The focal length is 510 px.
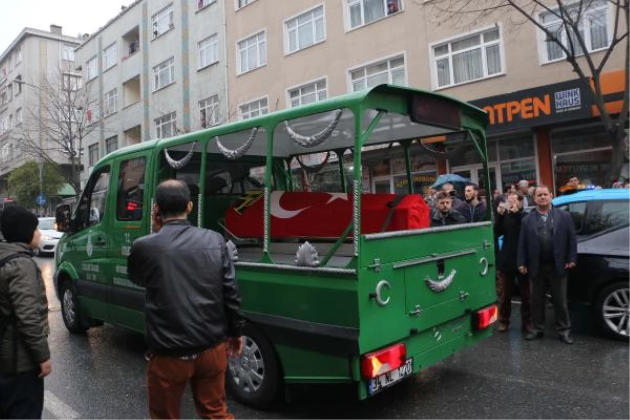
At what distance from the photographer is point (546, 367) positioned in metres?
5.01

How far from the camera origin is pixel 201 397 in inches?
110

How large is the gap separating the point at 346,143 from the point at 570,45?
7698 mm

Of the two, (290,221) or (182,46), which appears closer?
(290,221)

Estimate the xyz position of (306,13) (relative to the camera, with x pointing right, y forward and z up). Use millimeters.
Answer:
(-319, 20031, 7686)

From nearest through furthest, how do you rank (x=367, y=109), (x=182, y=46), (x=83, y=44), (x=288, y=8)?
(x=367, y=109)
(x=288, y=8)
(x=182, y=46)
(x=83, y=44)

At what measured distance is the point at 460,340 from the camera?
4.38 meters

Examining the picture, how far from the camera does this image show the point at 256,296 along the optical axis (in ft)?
13.3

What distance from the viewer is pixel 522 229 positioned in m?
5.98

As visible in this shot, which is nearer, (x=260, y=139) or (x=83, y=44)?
(x=260, y=139)

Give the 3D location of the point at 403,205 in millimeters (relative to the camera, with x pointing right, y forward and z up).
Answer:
(765, 4395, 43)

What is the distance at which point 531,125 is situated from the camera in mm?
13367

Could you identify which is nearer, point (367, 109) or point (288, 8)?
point (367, 109)

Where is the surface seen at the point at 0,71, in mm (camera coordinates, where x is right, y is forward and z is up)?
(-34433, 55906, 15192)

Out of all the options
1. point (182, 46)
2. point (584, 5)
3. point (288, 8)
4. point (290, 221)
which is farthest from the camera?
point (182, 46)

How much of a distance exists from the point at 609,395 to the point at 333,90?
1598 centimetres

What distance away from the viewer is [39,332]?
288cm

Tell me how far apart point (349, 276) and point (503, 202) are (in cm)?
418

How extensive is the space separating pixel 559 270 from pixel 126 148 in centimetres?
513

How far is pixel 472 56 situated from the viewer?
15266 mm

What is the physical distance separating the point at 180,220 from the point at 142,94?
2993 centimetres

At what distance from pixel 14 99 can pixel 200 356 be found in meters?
57.0

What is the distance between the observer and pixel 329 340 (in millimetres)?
3498
